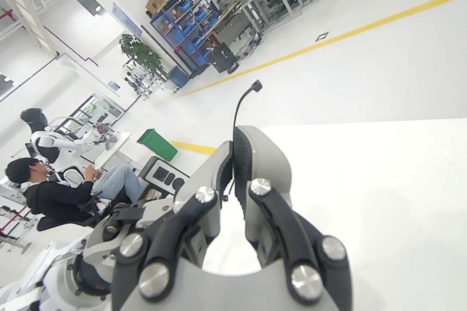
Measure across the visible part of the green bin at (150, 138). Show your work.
Actual span ≈ 46.7 cm
Edge pixels: (143, 134), (175, 154)
Span in the image = √((175 - 143)² + (154 - 134)²) = 38 px
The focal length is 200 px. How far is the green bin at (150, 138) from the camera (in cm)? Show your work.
Depth = focal length × actual span / span in the image = 200 × 46.7 / 38 = 245.8 cm
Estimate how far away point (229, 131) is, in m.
2.209
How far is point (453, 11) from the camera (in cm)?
126.7
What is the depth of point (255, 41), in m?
3.621
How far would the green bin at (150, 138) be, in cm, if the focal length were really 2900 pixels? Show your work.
Depth = focal length × actual span / span in the image = 2900 × 46.7 / 38 = 3563.9 cm
